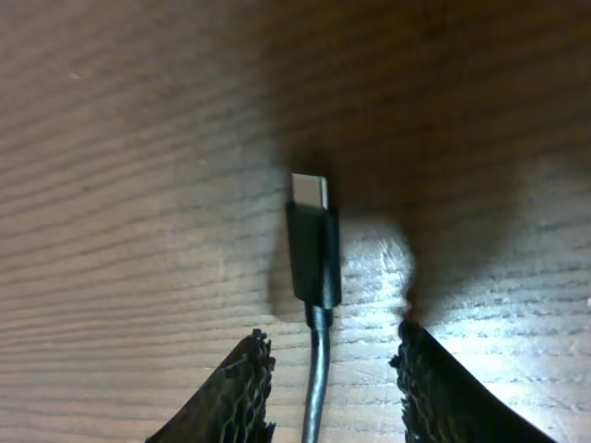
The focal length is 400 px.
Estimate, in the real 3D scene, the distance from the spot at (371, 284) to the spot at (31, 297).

The distance is about 10.7 cm.

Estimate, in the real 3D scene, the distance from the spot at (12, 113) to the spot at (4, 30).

The distance is about 1.9 cm.

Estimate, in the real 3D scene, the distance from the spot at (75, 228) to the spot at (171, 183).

The distance is about 3.5 cm.

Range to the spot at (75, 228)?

Depth: 10.9 cm.

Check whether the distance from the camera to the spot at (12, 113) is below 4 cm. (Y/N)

N

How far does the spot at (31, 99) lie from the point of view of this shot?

It's roughly 9.3 cm from the lens.

